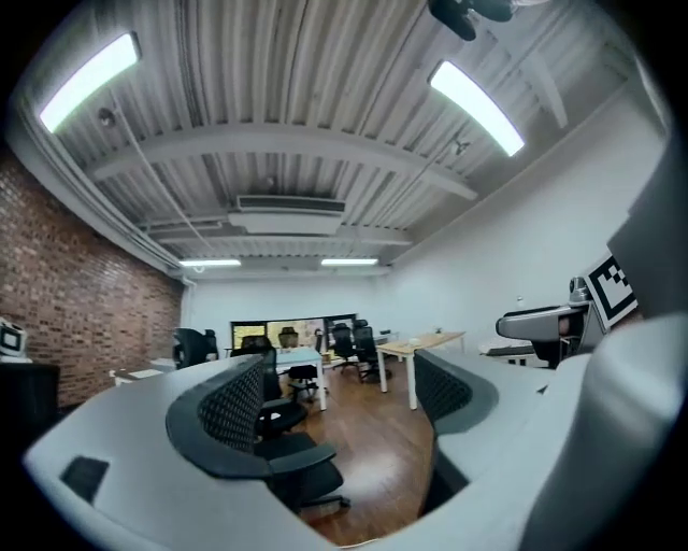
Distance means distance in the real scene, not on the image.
The segment joining point (331, 271) and point (320, 183) has a length of 2.27 meters.
Between point (270, 334) and point (320, 183), the one more in the foreground is point (320, 183).
Point (325, 221) and point (397, 319) sit about 3.16 meters from each other.
Comparing point (325, 221) and point (397, 319), the smaller distance from the camera belongs to point (325, 221).
The camera sees point (245, 304) at a depth of 3.67 meters.
